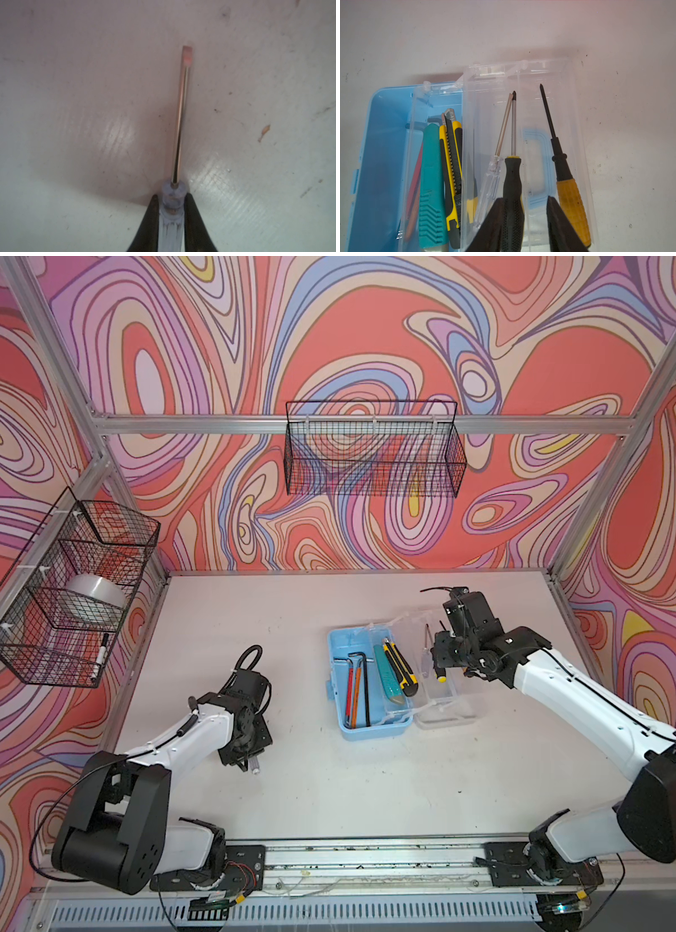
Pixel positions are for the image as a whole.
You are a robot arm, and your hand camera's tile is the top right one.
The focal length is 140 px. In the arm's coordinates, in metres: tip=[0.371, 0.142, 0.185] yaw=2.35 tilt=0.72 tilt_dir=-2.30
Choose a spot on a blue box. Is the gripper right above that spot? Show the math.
Blue box: pixel (382, 151)
Where the gripper would land: (523, 191)
Offset right in the picture ~ -0.238 m
Offset up in the picture ~ 0.044 m
Picture right, in the arm's axes = (cos(yaw), sin(yaw)) = (cos(2.35), sin(2.35)) = (-0.703, 0.711)
Picture up, in the arm's axes = (-sin(yaw), cos(yaw)) = (-0.711, -0.703)
Move = offset right * picture right + offset up * picture up = -0.238 * (-0.703, 0.711) + 0.044 * (-0.711, -0.703) = (0.136, -0.200) m
New position = tip + move = (0.371, 0.142) + (0.136, -0.200) = (0.507, -0.058) m
Length of the move = sqrt(0.136**2 + (-0.200)**2) = 0.242 m
Lined up (within 0.02 m)? 0.242 >= 0.02, so no
